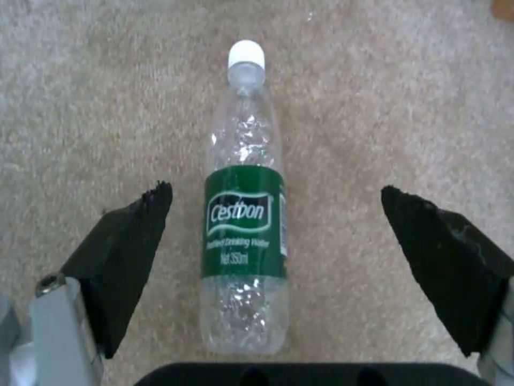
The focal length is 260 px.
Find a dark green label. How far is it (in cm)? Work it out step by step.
Pixel: (245, 200)
Edge pixels: (204, 221), (285, 221)
Size in the image = 285 − 204 = 81 px
True size ≈ 5.6 cm
Distance = focal length × true size / size in the image = 260 × 5.6 / 81 = 18.0 cm
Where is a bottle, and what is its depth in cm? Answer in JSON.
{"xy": [245, 291], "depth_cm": 16.0}
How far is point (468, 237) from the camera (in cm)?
8.5
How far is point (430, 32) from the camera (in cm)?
35.9
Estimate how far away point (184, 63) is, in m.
0.251
